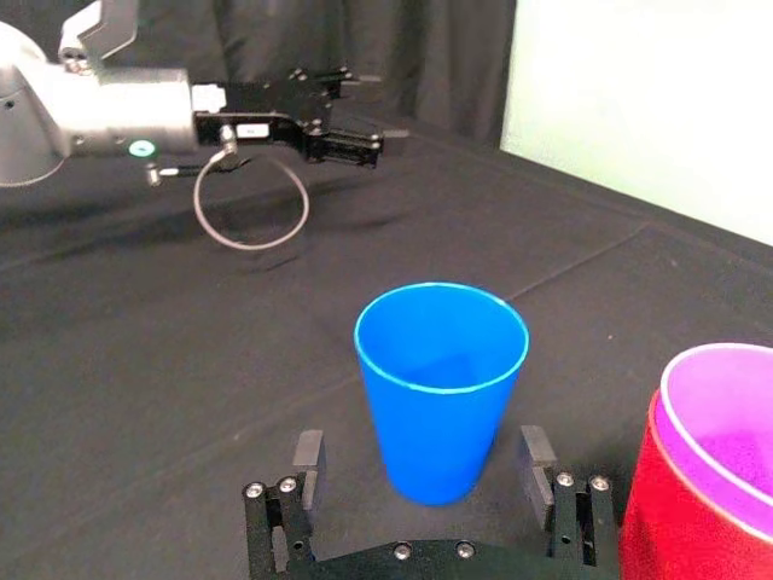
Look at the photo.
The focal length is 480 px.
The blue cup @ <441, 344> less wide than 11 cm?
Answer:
Yes
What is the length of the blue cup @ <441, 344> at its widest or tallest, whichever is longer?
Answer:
9 cm end to end.
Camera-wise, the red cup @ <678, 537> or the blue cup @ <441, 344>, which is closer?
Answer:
That's the red cup.
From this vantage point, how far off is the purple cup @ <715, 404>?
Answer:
Depth: 16 cm.
